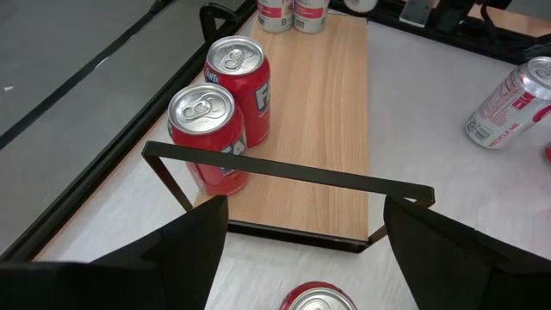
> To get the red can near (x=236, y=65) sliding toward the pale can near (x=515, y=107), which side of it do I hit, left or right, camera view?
Left.
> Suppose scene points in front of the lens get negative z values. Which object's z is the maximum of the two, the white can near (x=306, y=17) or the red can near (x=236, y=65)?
The red can.
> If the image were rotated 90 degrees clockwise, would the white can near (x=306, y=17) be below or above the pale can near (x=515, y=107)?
Above.
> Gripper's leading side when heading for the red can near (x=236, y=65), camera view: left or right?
Left.
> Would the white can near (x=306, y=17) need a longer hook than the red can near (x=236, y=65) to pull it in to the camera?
Yes.
